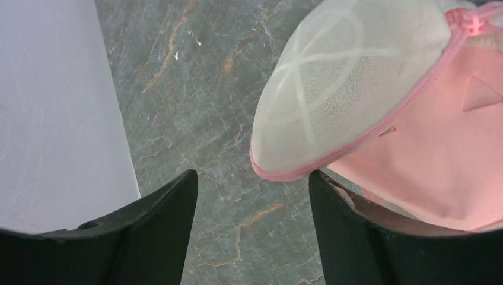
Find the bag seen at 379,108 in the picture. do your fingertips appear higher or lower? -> Lower.
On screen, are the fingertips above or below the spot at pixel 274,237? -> Above.
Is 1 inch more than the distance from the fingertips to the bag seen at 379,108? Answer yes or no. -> No.
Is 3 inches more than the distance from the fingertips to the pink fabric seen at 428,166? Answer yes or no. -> No.
